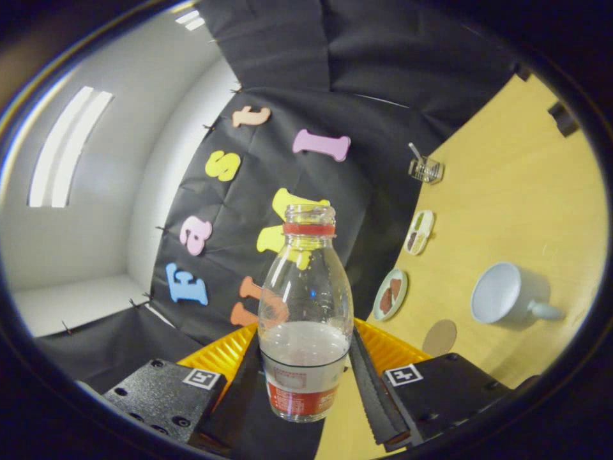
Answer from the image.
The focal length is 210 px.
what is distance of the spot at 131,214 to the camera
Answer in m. I'd say 1.230 m.
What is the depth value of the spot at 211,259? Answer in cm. Looks like 104.4 cm.
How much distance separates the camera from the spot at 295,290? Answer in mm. About 100 mm from the camera.
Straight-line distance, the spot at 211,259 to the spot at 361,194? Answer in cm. approx 85.2 cm
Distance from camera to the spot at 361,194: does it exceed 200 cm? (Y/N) N
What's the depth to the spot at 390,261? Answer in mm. 819 mm from the camera.
